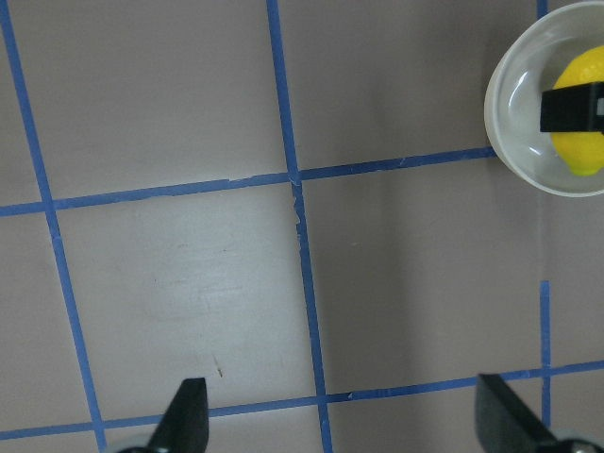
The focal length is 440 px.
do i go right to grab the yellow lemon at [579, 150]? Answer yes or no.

Yes.

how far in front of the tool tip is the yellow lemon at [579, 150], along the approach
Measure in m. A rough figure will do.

0.21 metres along the approach axis.

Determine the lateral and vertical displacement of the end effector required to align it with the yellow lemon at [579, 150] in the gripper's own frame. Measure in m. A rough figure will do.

Move the gripper 0.21 metres to the right and 0.10 metres up.

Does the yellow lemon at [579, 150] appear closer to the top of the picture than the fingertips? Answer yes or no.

Yes.

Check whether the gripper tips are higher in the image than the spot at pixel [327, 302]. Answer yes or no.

No.

